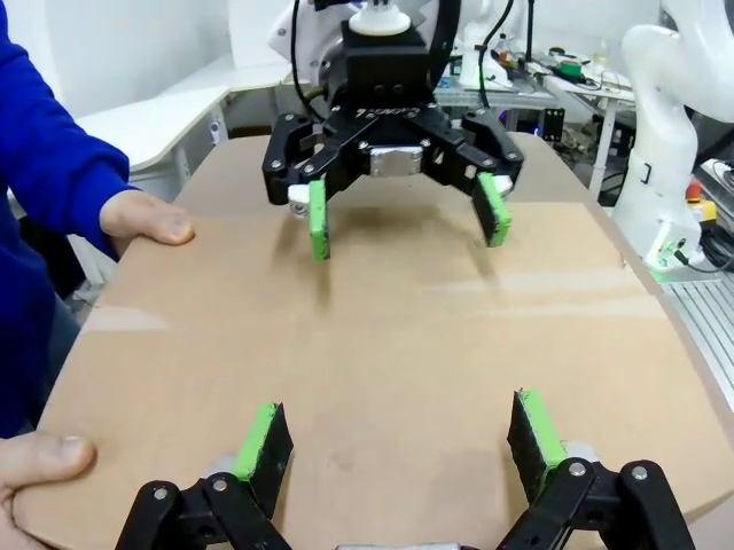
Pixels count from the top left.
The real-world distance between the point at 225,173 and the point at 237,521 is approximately 59.1 cm.
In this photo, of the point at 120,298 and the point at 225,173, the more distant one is the point at 225,173.
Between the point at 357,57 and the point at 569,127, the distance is 363.0 cm.
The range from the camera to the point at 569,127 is 315.7 cm.
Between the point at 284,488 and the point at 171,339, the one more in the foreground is the point at 284,488.
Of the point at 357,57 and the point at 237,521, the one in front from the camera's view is the point at 237,521.
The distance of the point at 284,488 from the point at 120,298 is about 16.4 cm.
